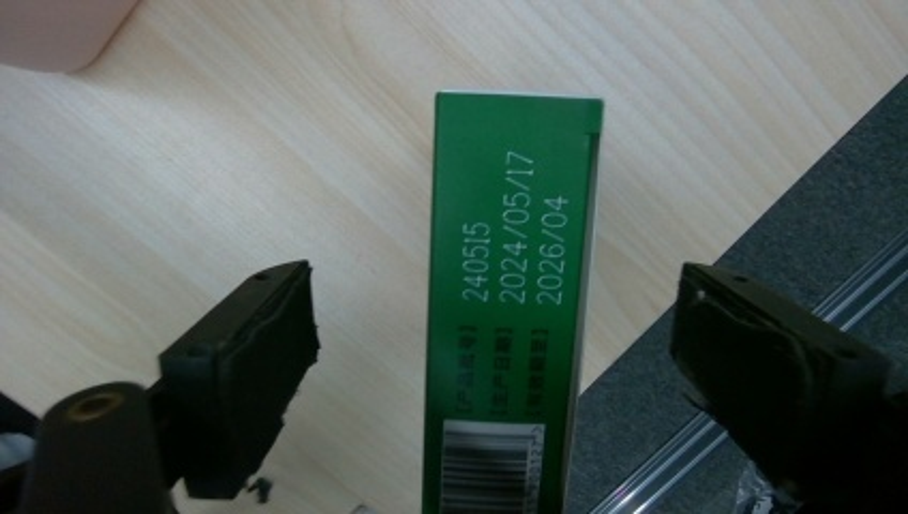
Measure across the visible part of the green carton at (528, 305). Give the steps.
Real size ≈ 2.7 cm
Edges: (429, 302), (583, 308)
Size in pixels = √((583 − 429)² + (308 − 302)²) = 154 px
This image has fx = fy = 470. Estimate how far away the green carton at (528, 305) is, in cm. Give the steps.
Distance from the camera = focal length × real size ÷ size in pixels = 470 × 2.7 ÷ 154 = 8.2 cm
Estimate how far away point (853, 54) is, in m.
0.212
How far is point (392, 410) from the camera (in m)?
0.239
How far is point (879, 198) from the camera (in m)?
0.860
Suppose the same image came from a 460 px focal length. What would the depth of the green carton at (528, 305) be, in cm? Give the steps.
Distance from the camera = focal length × real size ÷ size in pixels = 460 × 2.7 ÷ 154 = 8.1 cm
